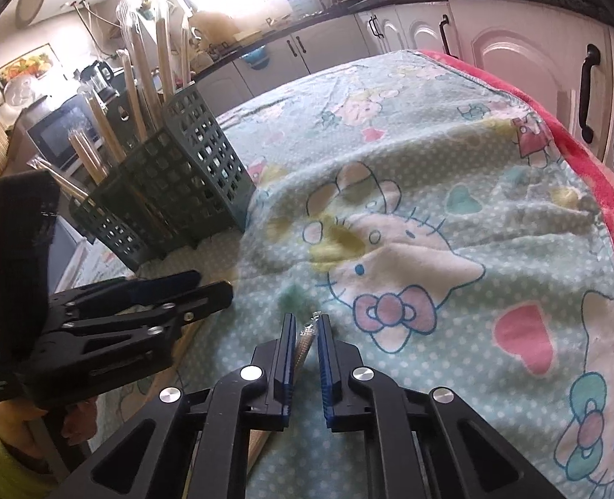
Question: I'm wondering how far the point at (302,420) is from the point at (225,220). (Unit: cm) Return JSON.
Answer: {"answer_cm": 16.7}

Question: Where along the depth axis is the point at (260,480), counting from the camera in cm? Return JSON.
Answer: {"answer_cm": 8.2}

Question: So how far away from us is the point at (225,220) in this picture in cm? Return JSON.
Answer: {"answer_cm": 21.4}

